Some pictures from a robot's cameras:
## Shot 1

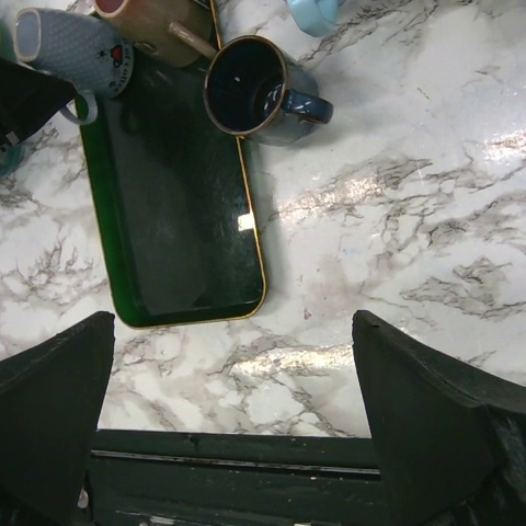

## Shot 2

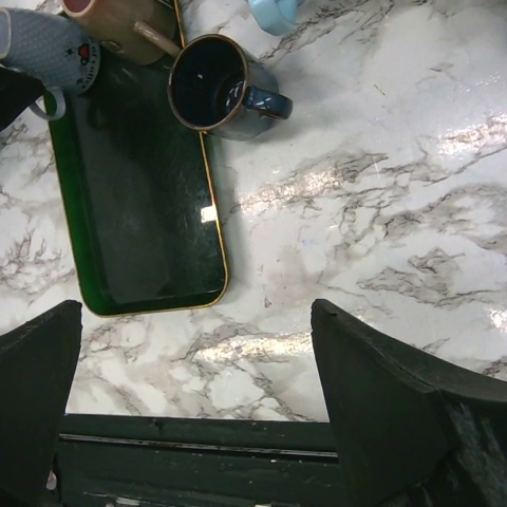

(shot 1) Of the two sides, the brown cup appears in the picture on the left.
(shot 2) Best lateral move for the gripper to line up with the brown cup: left.
